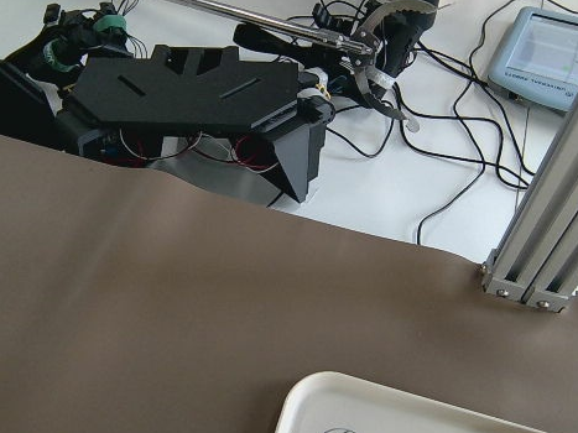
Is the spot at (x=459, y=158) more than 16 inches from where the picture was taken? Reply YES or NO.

YES

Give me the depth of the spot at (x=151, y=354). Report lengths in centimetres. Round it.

~45 centimetres

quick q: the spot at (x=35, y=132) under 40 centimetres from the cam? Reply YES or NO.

NO

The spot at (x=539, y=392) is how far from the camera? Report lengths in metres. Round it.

~0.43 metres

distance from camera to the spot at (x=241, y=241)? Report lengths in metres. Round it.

~0.52 metres

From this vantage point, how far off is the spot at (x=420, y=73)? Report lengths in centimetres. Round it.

~85 centimetres

